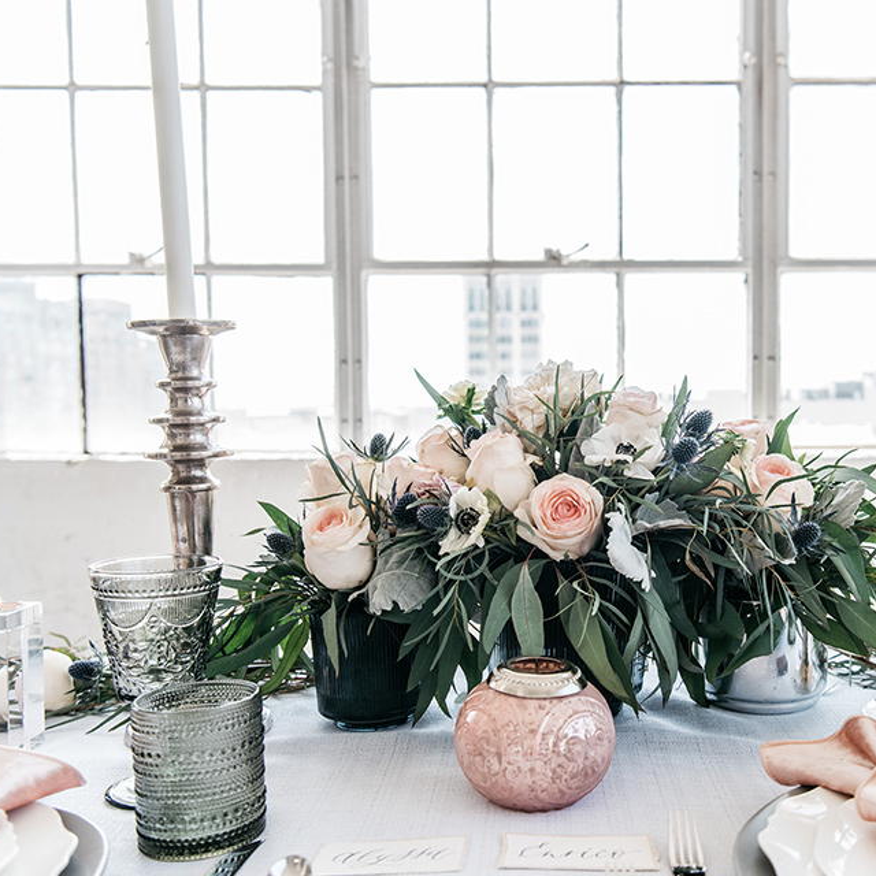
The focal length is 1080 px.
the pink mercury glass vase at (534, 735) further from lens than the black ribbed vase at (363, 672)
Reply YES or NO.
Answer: NO.
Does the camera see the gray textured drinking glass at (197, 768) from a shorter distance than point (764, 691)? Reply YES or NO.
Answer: YES.
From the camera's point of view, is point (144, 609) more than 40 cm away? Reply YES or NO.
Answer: YES.
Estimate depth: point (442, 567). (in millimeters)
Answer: It's roughly 811 mm from the lens.
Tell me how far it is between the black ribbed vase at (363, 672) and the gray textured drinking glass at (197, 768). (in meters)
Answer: About 0.22 m, straight-line.
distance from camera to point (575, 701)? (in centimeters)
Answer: 71 cm.
